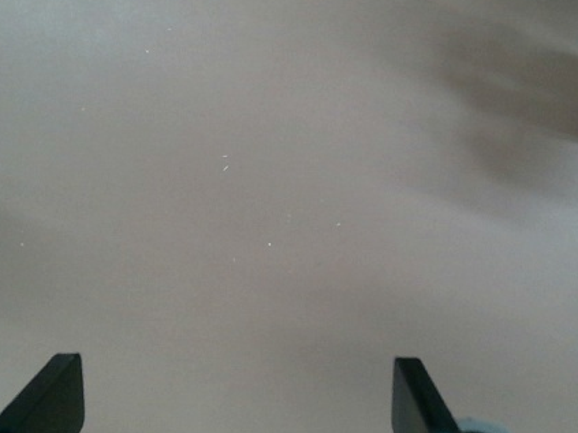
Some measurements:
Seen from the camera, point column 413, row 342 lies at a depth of 26.3 inches.
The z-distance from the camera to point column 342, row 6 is 22.9 inches.
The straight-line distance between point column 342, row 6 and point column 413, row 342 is 16.2 inches.
